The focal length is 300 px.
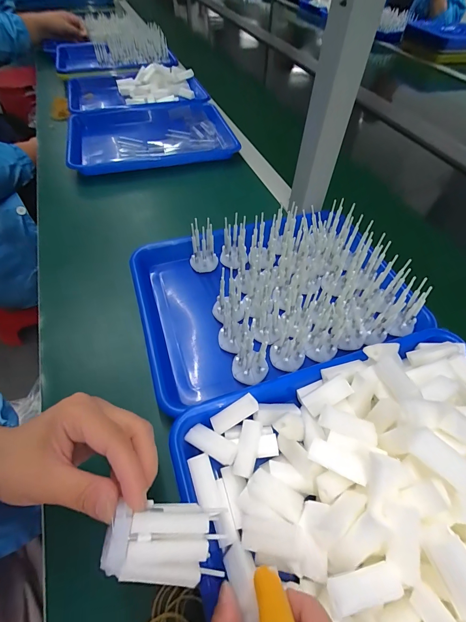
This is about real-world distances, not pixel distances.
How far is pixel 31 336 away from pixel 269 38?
217.4 centimetres

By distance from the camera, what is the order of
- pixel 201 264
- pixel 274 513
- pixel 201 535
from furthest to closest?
1. pixel 201 264
2. pixel 274 513
3. pixel 201 535

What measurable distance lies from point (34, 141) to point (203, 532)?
104.3 centimetres

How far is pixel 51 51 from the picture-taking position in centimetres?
105.0

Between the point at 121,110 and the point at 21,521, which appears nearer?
the point at 21,521

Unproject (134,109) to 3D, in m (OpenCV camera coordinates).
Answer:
(-0.227, -0.462, 0.694)

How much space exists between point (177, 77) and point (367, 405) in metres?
0.963

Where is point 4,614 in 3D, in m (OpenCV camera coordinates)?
(-0.182, 0.242, 0.241)

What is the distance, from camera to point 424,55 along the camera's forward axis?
50.49 inches

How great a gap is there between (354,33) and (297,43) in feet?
7.802

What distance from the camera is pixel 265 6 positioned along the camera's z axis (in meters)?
2.080

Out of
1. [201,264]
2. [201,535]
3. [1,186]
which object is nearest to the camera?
[201,535]

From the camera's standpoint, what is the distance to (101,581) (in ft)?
0.795

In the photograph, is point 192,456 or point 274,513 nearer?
point 274,513

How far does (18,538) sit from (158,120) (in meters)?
0.769

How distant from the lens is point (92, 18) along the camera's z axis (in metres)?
1.081

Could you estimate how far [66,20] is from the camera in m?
1.010

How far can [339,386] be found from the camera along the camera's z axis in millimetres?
280

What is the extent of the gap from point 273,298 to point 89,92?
84.1 cm

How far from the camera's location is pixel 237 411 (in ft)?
0.909

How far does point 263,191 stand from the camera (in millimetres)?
591

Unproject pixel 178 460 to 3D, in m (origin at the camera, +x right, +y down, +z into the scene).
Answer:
(-0.047, 0.129, 0.260)

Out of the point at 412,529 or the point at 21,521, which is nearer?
the point at 412,529
